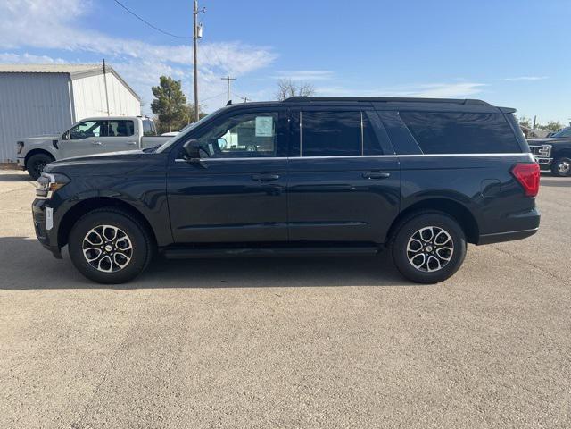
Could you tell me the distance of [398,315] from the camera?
378 cm

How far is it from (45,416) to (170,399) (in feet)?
2.29

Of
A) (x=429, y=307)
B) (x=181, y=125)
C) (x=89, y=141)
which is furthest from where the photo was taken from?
(x=181, y=125)

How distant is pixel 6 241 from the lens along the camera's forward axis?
6.12 meters

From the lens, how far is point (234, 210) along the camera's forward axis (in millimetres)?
4332

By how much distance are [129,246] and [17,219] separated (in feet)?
15.2

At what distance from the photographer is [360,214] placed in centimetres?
442

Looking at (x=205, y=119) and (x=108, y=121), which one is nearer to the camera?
(x=205, y=119)

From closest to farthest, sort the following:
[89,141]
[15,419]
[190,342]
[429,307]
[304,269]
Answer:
[15,419]
[190,342]
[429,307]
[304,269]
[89,141]

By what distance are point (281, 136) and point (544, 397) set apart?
3124mm

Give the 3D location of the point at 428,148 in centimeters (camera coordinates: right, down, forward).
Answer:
(153, -70, 448)

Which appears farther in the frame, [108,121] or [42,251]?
[108,121]

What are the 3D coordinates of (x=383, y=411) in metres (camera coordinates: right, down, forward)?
(0.58, 1.17, 2.49)

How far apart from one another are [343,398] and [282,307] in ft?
4.59

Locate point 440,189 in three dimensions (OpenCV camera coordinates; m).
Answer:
(1.62, -0.27, 4.40)

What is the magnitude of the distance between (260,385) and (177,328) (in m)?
1.08

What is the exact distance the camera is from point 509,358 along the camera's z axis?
10.1 feet

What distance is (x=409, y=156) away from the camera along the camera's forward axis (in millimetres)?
4422

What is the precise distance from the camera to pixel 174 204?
4297mm

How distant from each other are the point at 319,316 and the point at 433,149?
85.7 inches

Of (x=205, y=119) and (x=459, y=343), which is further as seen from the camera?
(x=205, y=119)

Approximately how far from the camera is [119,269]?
4414 mm

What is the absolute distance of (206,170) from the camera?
14.1ft
